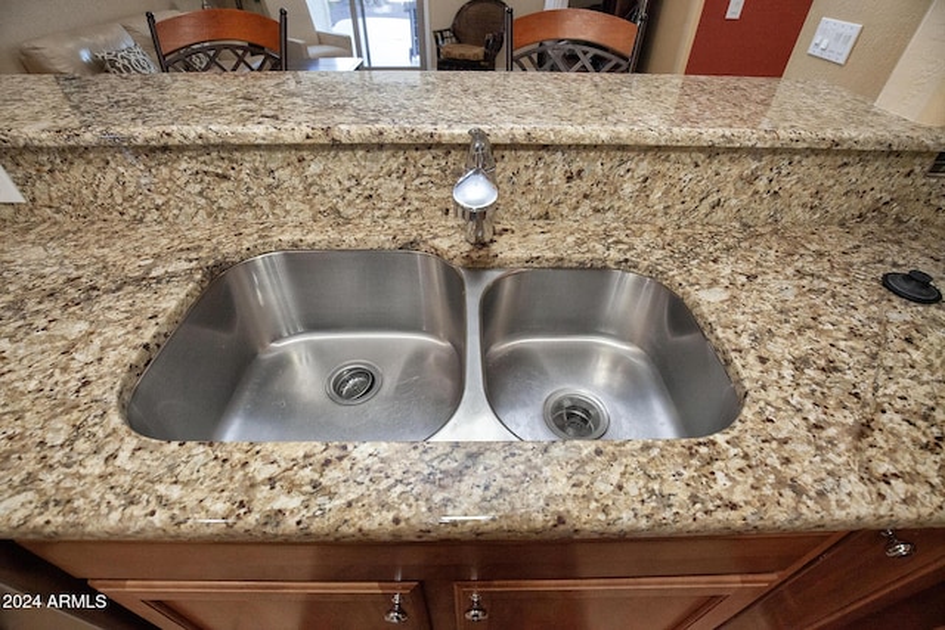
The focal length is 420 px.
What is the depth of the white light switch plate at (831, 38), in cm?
180.1
